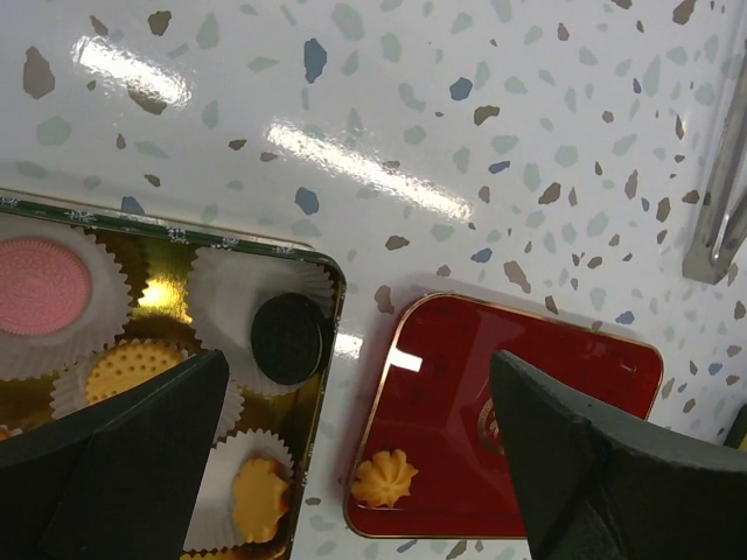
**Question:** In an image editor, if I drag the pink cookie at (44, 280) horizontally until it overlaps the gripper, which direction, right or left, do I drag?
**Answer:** right

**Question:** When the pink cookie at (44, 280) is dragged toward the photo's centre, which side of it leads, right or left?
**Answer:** right

